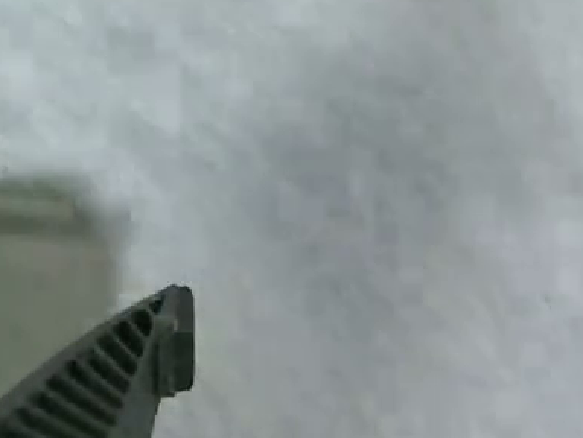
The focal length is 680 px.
How far do you reckon the spot at pixel (89, 186) is from the spot at pixel (579, 8), in cm? A rough figure will do. Use a full sentence.
=> Measured point to point, the spot at pixel (89, 186) and the spot at pixel (579, 8) are 16 centimeters apart.
Estimate the camera's range to the spot at pixel (89, 186). Give it in cm. A rough figure will do. Use a full sentence.
=> From the viewpoint of this photo, the spot at pixel (89, 186) is 18 centimeters away.
Is the spot at pixel (87, 266) nearer to the point the photo was taken from than the spot at pixel (487, 125)? Yes or no?
=> yes
Give me the direct distance from the spot at pixel (99, 315) to the spot at pixel (198, 139). Give it in cm. A rough figure will do. Use a full sentence.
=> Measured in 3D, the distance from the spot at pixel (99, 315) to the spot at pixel (198, 139) is 6 centimeters.
Is the distance from the camera to the spot at pixel (579, 8) greater than the distance to the spot at pixel (198, 139)? Yes or no?
=> yes
Along the viewing direction, how far away is the spot at pixel (291, 289), in cm? A rough figure will do. Use a full sentence.
=> In camera coordinates, the spot at pixel (291, 289) has a depth of 20 centimeters.
How far into the scene is the spot at pixel (99, 315), counting from the camera, in cm? A rough figure will do. Use a full sentence.
=> From where the picture was taken, the spot at pixel (99, 315) is about 18 centimeters away.
Let me check the distance from the spot at pixel (291, 289) to the spot at pixel (487, 125). Give it in cm. A rough figure will do. Use a full sentence.
=> The Euclidean distance from the spot at pixel (291, 289) to the spot at pixel (487, 125) measures 8 centimeters.
